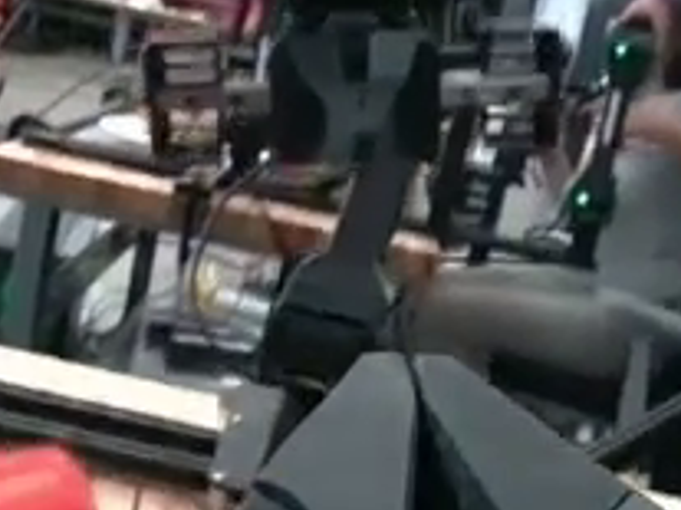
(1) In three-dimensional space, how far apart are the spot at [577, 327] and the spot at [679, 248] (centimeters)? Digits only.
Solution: 25.7
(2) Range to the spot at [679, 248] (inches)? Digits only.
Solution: 83.5
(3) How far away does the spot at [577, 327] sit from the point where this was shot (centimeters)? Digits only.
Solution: 212.4
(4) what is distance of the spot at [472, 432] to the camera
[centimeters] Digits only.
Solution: 8.6
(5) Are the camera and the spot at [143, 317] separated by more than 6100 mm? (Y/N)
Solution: N
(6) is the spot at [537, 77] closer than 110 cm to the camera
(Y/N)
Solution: Y
